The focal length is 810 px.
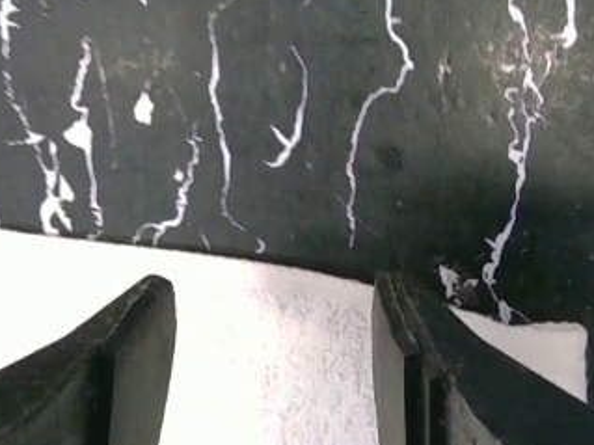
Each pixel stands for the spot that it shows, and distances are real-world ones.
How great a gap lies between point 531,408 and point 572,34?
9.6cm

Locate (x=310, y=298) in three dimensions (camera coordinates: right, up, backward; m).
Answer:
(0.003, -0.018, -0.189)

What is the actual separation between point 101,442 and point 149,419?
0.113 feet

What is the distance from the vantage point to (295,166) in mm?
184

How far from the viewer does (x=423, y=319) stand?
0.380 ft

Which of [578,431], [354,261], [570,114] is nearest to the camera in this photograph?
[578,431]

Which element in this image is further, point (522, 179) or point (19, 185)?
point (19, 185)

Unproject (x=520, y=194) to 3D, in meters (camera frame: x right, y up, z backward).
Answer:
(0.046, 0.006, -0.165)

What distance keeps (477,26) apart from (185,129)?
0.240 ft

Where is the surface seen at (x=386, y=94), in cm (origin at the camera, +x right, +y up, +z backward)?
(1.9, 2.8, -17.3)

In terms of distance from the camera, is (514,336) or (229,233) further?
(229,233)

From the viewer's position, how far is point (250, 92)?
0.608 feet

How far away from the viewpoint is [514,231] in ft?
0.547

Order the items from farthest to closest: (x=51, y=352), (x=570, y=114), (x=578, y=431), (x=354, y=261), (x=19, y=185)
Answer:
(x=19, y=185) > (x=354, y=261) > (x=570, y=114) > (x=51, y=352) > (x=578, y=431)

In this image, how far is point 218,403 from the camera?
0.670ft

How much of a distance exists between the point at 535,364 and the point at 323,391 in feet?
0.165

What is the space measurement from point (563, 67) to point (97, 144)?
11.4 cm

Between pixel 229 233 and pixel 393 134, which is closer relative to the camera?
pixel 393 134

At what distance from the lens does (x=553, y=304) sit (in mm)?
166

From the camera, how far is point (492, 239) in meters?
0.169

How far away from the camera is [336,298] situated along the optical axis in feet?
0.610

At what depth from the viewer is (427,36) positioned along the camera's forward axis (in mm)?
167

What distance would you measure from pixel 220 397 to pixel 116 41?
0.092 meters
